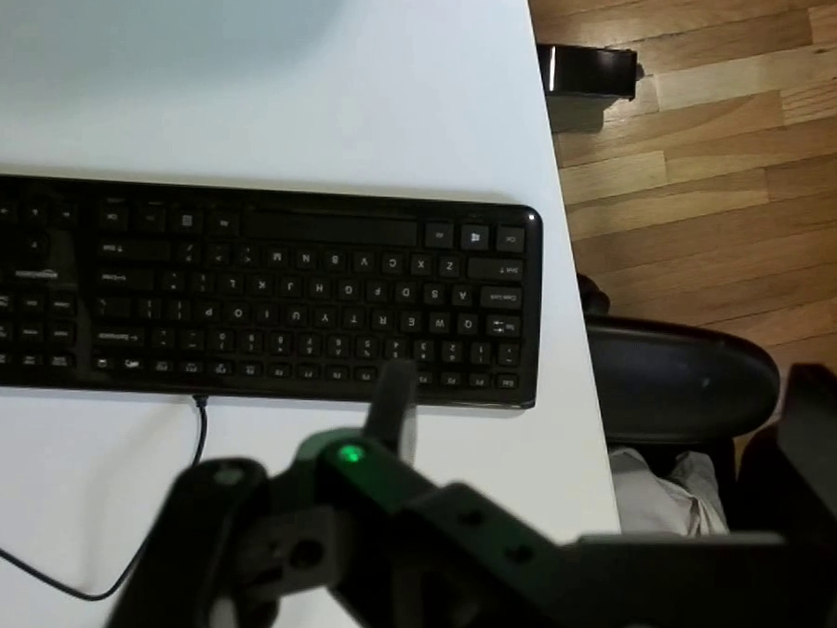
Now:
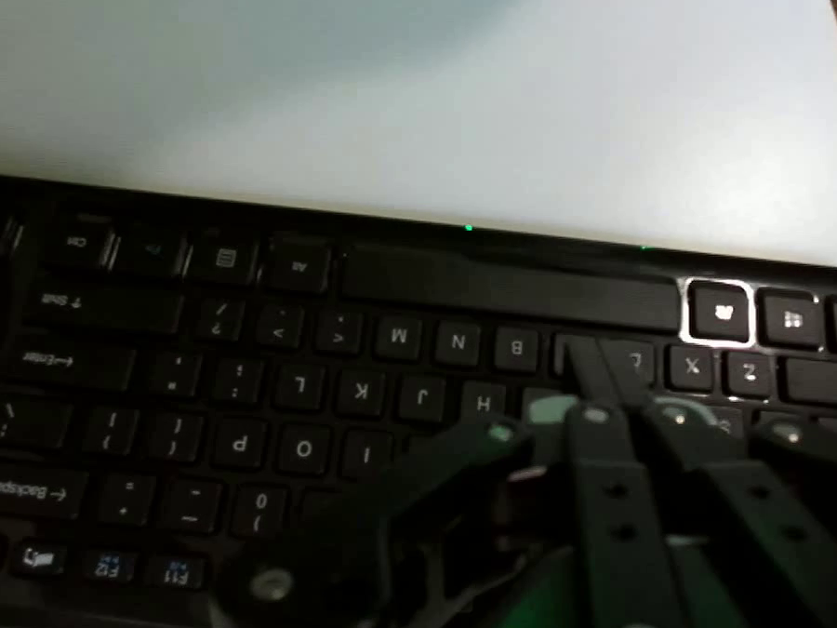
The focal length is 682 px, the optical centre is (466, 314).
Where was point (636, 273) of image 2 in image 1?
[396, 217]
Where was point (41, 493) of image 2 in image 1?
[126, 337]
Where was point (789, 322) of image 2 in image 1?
[473, 238]
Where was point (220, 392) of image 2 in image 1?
[195, 288]
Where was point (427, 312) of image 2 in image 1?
[289, 243]
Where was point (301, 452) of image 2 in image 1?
[237, 314]
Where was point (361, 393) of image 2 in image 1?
[262, 285]
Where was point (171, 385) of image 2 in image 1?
[173, 286]
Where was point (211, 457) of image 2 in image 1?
[197, 318]
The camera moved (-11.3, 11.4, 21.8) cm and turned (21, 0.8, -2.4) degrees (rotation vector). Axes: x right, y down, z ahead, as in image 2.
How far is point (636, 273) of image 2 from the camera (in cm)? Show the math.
Same point in image 1: (396, 217)
Lens distortion: small
With the camera's turn undone = (396, 217) rotated by (-21, -0.8, 2.4) degrees = (384, 467)
Disparity in x = 384 - 636 = -252 px
Pixels from centre = 384 - 466 = -82 px
Depth = (focal length * move right - pixels from centre * move ahead) / disparity = (682 * (-11.3) - (-82) * 21.8) / (-252) = (-7706.6 - (-1787.6)) / (-252) = -5919 / (-252) = 23.5 cm
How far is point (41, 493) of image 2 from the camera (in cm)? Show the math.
Same point in image 1: (126, 337)
Lens distortion: small
With the camera's turn undone = (126, 337) rotated by (-21, -0.8, 2.4) degrees = (79, 587)
Disparity in y = 587 - 493 = 94 px
Pixels from centre = 587 - 314 = 273 px
Depth = (focal length * move down - pixels from centre * move ahead) / disparity = (682 * 11.4 - 273 * 21.8) / 94 = (7774.8 - 5951.4) / 94 = 1823.4 / 94 = 19.4 cm
